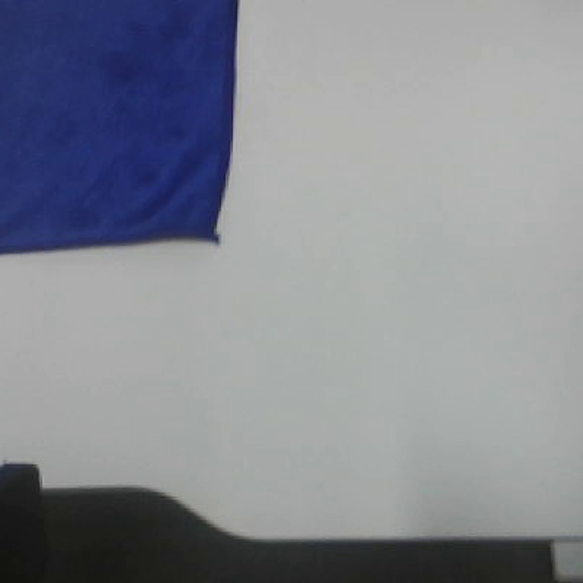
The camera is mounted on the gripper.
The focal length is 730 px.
Does reaching the blue cloth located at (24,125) mean moving the hand left or right? Answer in a sentence. With the gripper as reference, the blue cloth sits to the left.
Along the gripper's pointing direction, would the blue cloth lie beyond a 20 centimetres advance? Yes.
What up/down adjustment of the end effector, in its own frame, centers it on the blue cloth? Answer in a sentence. Seen from the wrist camera, the blue cloth sits off the gripper axis vertically, at 3.1 centimetres up.
